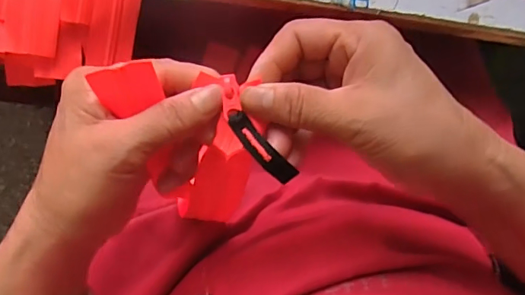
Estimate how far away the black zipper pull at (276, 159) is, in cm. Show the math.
Edge pixels: (229, 113), (290, 180)
Actual size ~ 4.7 cm
Apparent size = sqrt((290 - 229)**2 + (180 - 113)**2) = 91 px
Focal length ~ 460 px
Depth = focal length * actual size / apparent size = 460 * 4.7 / 91 = 23.8 cm
